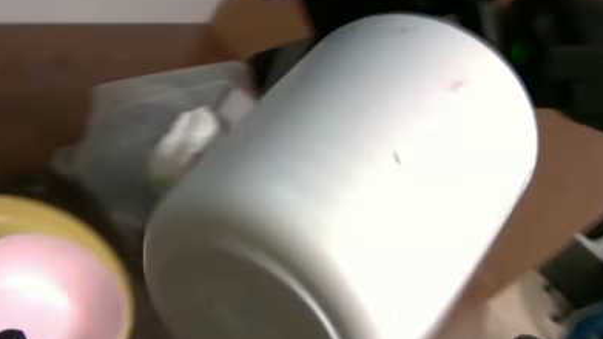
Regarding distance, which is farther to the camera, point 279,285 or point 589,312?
point 589,312

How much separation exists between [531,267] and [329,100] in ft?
3.206

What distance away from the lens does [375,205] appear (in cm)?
9.1

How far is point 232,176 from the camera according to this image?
8.9 centimetres

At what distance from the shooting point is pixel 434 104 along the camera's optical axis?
0.109 m

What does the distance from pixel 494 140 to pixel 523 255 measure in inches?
37.01

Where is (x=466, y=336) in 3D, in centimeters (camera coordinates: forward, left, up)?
(79.7, -25.7, -26.3)

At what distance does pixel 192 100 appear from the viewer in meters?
0.669

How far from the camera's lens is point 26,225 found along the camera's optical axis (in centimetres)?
41.9

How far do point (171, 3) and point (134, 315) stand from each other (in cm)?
65.0

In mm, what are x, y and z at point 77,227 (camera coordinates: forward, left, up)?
(440, 203, -52)

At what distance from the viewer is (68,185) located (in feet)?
1.620

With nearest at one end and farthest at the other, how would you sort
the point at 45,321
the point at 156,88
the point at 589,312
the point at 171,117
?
the point at 45,321, the point at 156,88, the point at 171,117, the point at 589,312

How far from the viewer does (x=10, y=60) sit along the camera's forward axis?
58.1 centimetres

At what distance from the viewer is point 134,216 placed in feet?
1.711

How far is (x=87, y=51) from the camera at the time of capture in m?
0.701

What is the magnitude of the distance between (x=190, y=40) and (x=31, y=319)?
0.689m

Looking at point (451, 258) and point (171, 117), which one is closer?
point (451, 258)

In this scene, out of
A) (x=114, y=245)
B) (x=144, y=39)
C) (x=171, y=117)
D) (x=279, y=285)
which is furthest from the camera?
(x=144, y=39)

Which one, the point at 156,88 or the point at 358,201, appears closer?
the point at 358,201

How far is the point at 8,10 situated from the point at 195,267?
2.197 feet

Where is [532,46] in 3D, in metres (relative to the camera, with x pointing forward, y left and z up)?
(0.249, -0.111, 0.059)
